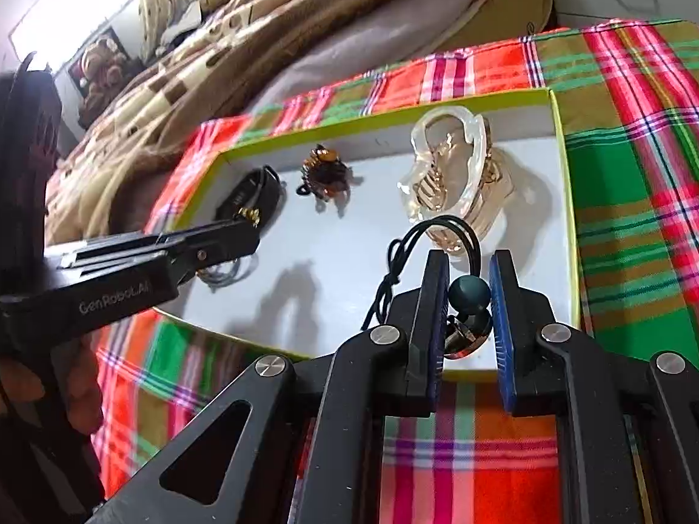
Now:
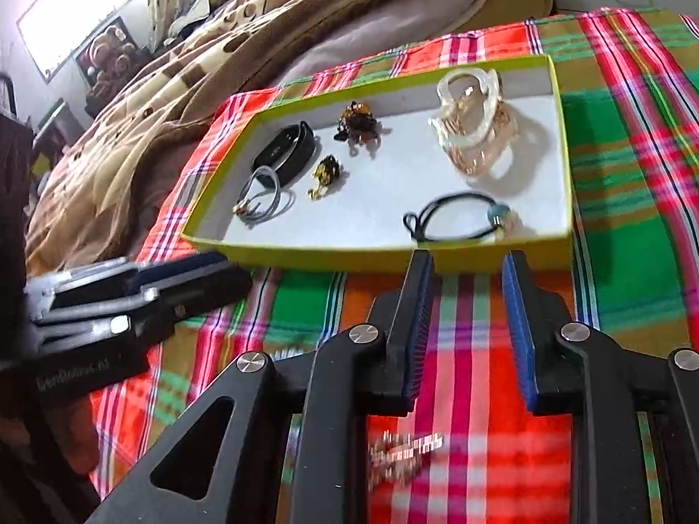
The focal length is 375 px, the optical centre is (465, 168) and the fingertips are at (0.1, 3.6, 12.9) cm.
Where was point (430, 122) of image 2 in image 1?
[400, 187]
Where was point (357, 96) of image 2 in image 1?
[324, 137]
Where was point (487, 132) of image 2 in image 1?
[472, 201]
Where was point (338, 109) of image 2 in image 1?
[303, 152]
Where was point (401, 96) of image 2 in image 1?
[374, 138]
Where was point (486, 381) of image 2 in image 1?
[470, 503]
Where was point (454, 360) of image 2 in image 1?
[434, 480]
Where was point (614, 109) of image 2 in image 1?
[630, 153]
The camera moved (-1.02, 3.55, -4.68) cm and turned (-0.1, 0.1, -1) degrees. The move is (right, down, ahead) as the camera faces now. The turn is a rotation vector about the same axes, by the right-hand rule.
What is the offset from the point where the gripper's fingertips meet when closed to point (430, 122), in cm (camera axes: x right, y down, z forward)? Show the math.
Match in image 1: (400, 187)
Lens distortion: small
Without the rotation = (400, 187) rotated by (0.1, -0.1, 1) degrees = (399, 185)
Disparity in y = 185 − 122 = 63 px
Pixels from centre = 185 − 168 = 17 px
Depth = (focal length × move down − pixels from centre × move ahead) / disparity = (375 × 3.55 − 17 × (-4.68)) / 63 = (1331.25 − (-79.56)) / 63 = 1410.81 / 63 = 22.4 cm
Right of the camera = (x − centre x) × depth / focal length = (430 − 465) × 22.4 / 375 = -2.1 cm
Down from the camera = (y − centre y) × depth / focal length = (122 − 168) × 22.4 / 375 = -2.7 cm
From the fingertips = (right, down, depth) − fingertips = (-2.1, -2.7, 22.4) − (0.1, 3.6, 12.9) = (-2.2, -6.3, 9.5) cm
Between the fingers? no
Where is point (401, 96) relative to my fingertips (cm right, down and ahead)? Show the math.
Match in image 1: (374, 138)
Lens distortion: small
Without the rotation = (374, 138) rotated by (0.1, -0.1, 1) degrees = (374, 136)
Disparity in y = 136 − 96 = 40 px
Pixels from centre = 136 − 168 = -32 px
Depth = (focal length × move down − pixels from centre × move ahead) / disparity = (375 × 3.55 − (-32) × (-4.68)) / 40 = (1331.25 − 149.76) / 40 = 1181.49 / 40 = 29.5 cm
Right of the camera ≈ -5.2 cm
Down from the camera ≈ -5.8 cm
From the fingertips = (right, down, depth) − fingertips = (-5.2, -5.8, 29.5) − (0.1, 3.6, 12.9) = (-5.3, -9.4, 16.6) cm
Between the fingers? no
